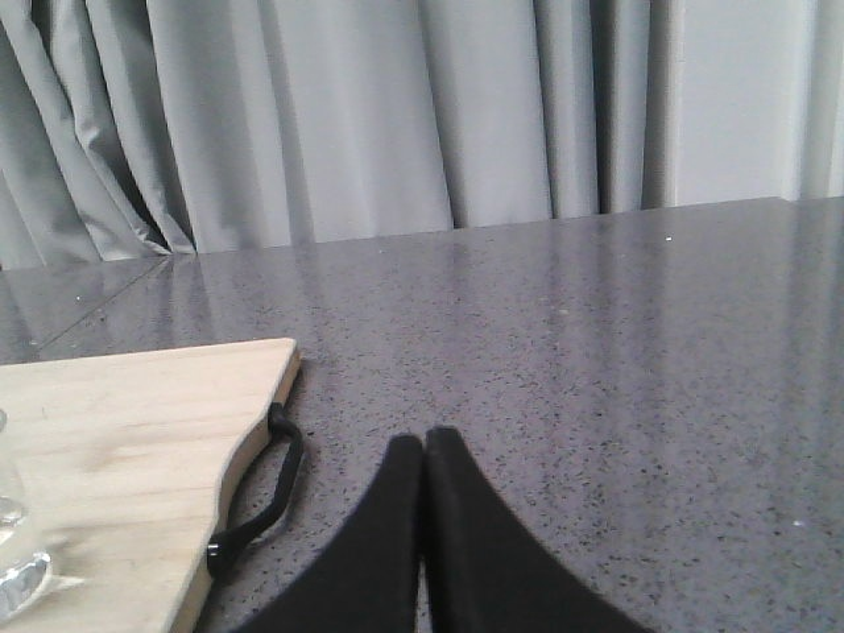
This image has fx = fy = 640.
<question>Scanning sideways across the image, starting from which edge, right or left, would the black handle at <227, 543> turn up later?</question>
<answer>right</answer>
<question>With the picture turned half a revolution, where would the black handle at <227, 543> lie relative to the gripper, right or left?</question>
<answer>right</answer>
